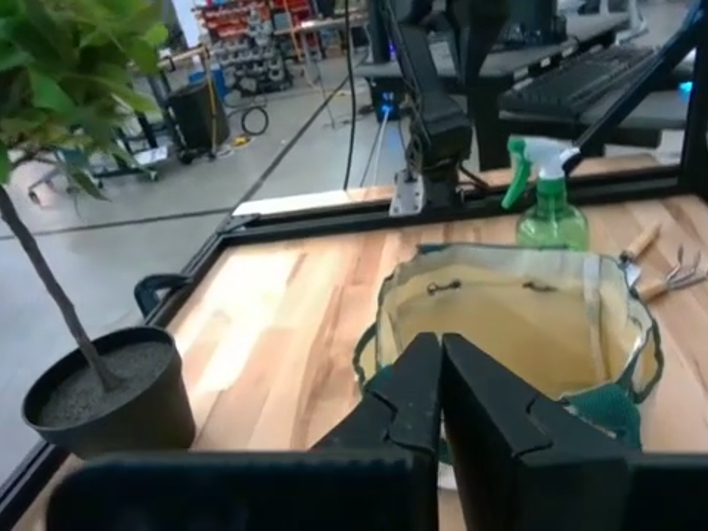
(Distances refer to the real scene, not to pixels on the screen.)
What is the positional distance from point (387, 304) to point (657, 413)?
24.2cm

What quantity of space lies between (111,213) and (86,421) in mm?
3844

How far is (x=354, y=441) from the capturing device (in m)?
0.060

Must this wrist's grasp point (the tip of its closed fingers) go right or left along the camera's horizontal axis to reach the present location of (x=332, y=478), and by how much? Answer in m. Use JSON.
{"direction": "left", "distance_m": 0.022}

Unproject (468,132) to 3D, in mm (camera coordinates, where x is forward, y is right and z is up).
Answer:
(663, 162, 188)

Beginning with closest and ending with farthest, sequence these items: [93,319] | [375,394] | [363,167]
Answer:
[375,394]
[93,319]
[363,167]

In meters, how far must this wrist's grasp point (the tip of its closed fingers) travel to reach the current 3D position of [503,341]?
0.285

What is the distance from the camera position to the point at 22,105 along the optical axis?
0.901 feet

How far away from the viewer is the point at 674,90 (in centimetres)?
80.8

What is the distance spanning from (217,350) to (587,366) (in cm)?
40.8

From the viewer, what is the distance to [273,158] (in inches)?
162.33

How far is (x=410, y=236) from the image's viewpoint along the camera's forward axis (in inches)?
28.04

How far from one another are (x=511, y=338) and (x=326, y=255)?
0.392m

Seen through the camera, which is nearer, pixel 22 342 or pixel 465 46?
pixel 465 46

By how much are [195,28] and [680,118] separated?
539.7cm

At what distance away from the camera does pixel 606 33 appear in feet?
3.694

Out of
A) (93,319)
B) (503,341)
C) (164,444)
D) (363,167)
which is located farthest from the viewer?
(363,167)

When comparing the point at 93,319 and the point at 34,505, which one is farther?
the point at 93,319

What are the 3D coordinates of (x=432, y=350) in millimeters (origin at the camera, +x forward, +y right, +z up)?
(94, 16, -17)

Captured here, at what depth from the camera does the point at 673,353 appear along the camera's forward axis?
41.0 cm

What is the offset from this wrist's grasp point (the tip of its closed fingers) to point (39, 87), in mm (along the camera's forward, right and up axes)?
(151, -181, 111)

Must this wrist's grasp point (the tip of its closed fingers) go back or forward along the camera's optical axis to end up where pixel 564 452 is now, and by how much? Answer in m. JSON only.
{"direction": "back", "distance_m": 0.052}

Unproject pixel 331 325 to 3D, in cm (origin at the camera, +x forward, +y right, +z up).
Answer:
(56.8, -2.5, -7.0)

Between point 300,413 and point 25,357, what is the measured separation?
95.33 inches

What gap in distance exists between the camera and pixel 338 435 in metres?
0.062

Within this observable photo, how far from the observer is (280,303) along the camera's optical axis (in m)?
0.633

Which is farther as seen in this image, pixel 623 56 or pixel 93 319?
pixel 93 319
